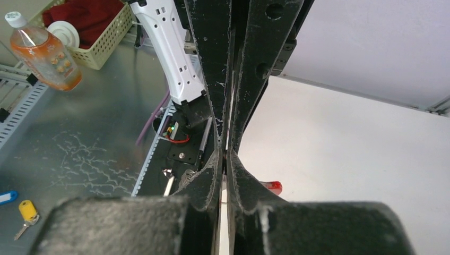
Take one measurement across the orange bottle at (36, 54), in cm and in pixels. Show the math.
True size ≈ 9.5 cm
Edge pixels: (26, 65), (55, 36)
Apparent size = √((55 - 26)² + (65 - 36)²) = 41 px
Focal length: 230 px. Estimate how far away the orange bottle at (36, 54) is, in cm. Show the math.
Distance from the camera = focal length · true size / apparent size = 230 · 9.5 / 41 = 53.3 cm
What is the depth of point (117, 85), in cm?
65.3
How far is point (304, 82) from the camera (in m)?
0.788
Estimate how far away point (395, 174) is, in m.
0.609
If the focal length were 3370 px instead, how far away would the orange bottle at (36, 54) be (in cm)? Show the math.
Distance from the camera = focal length · true size / apparent size = 3370 · 9.5 / 41 = 780.9 cm
